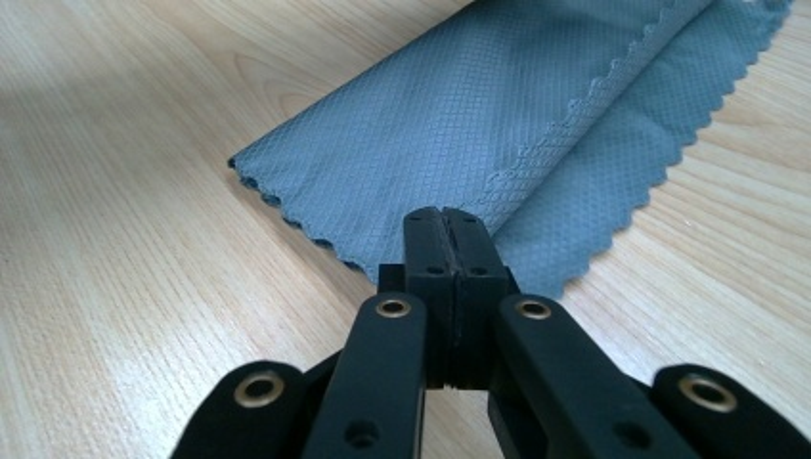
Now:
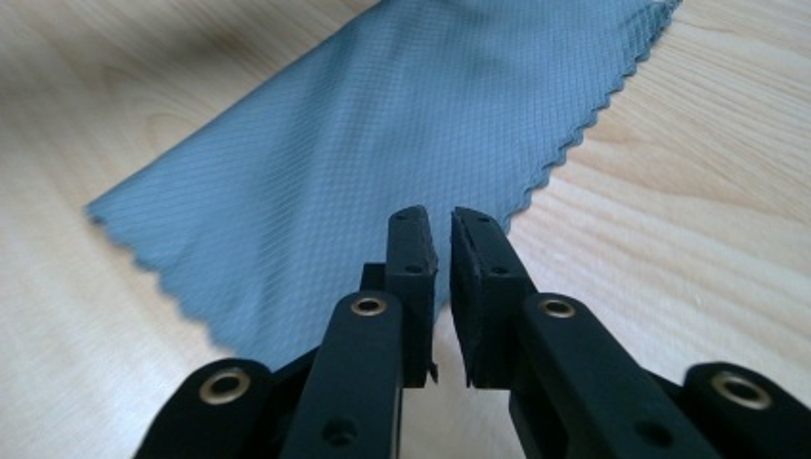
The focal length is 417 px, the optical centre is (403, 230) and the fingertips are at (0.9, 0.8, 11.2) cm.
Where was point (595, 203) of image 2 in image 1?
[734, 180]
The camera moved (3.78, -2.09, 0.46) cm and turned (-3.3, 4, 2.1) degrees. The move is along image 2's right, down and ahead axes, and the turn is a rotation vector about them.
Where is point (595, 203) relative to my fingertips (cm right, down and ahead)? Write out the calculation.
Match in image 1: (734, 180)
Lens distortion: small
Without the rotation = (734, 180) rotated by (3.3, -4, -2.1) degrees = (689, 147)
Parallax in x = 689 − 595 = 94 px
Pixels from centre = 689 − 403 = 286 px
Depth = (focal length × move right − pixels from centre × move ahead) / parallax = (417 × 3.78 − 286 × 0.46) / 94 = (1576.26 − 131.56) / 94 = 1444.7 / 94 = 15.4 cm
Right of the camera = (x − centre x) × depth / focal length = (595 − 403) × 15.4 / 417 = 7.1 cm
Down from the camera = (y − centre y) × depth / focal length = (203 − 230) × 15.4 / 417 = -1.0 cm
From the fingertips = (right, down, depth) − fingertips = (7.1, -1.0, 15.4) − (0.9, 0.8, 11.2) = (6.2, -1.8, 4.2) cm
Would the fingertips close on that exact spot? no
